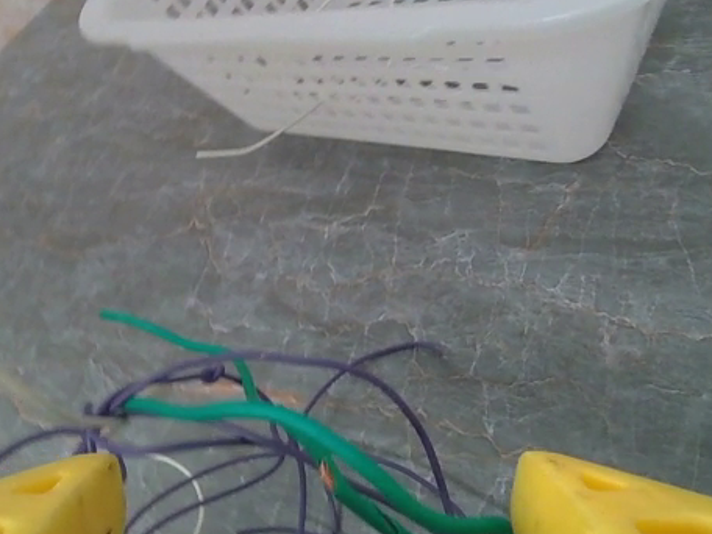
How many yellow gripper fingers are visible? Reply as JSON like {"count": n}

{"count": 2}

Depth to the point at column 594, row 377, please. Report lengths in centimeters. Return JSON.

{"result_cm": 20.8}

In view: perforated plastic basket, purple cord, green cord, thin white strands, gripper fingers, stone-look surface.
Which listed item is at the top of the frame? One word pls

Basket

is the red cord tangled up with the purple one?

No red cord, it's green.

